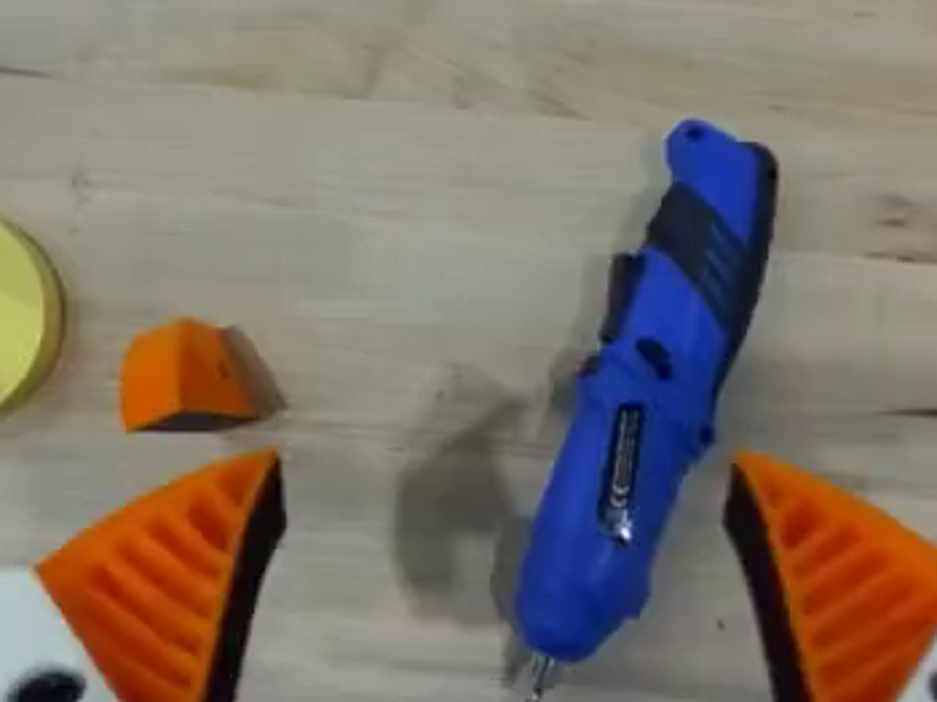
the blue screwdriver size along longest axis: 20.2 cm.
